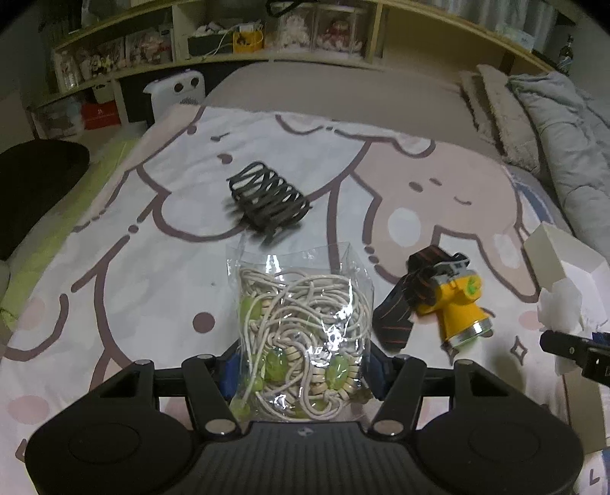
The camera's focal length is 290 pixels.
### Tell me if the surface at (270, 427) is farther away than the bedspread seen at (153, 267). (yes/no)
No.

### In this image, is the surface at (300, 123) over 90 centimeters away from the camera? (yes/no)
No.

